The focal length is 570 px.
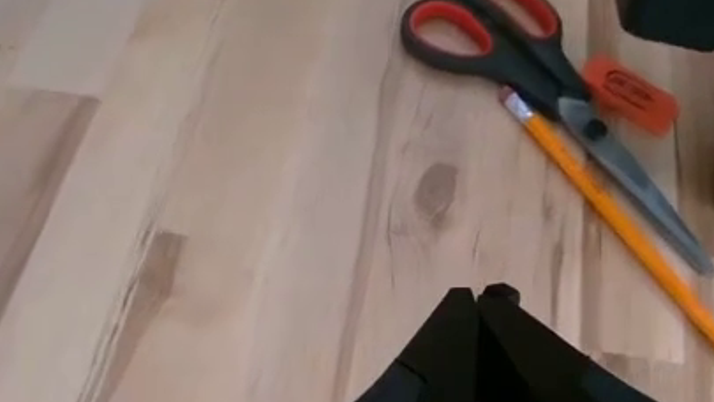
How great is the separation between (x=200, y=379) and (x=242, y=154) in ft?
0.31

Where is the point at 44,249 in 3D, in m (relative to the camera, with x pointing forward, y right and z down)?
(0.239, -0.121, 0.019)

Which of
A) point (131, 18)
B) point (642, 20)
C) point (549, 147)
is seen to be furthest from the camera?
point (131, 18)

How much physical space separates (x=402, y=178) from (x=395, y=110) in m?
0.04

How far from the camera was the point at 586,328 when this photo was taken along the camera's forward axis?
0.711 feet

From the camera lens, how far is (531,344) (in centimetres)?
7.6

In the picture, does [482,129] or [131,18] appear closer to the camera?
[482,129]

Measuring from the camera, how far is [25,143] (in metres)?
0.26

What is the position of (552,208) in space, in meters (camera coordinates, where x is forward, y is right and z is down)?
(0.239, 0.085, 0.003)

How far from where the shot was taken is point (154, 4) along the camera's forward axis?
0.958 feet

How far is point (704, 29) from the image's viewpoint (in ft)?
0.64

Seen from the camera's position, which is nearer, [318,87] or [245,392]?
[245,392]

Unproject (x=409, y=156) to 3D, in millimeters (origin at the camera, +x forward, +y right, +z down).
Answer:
(253, 24, -20)

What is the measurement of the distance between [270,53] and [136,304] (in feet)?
0.42

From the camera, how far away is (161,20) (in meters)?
0.29

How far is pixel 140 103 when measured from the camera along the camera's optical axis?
26.8 cm

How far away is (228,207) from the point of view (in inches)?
9.63

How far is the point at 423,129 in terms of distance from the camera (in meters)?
0.26

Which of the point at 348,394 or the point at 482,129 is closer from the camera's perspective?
the point at 348,394

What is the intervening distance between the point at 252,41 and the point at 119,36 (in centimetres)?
6.2

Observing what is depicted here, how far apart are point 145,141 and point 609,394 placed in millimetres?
235

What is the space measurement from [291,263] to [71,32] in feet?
0.52

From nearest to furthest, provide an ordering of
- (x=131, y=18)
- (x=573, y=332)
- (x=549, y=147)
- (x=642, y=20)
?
(x=642, y=20), (x=573, y=332), (x=549, y=147), (x=131, y=18)
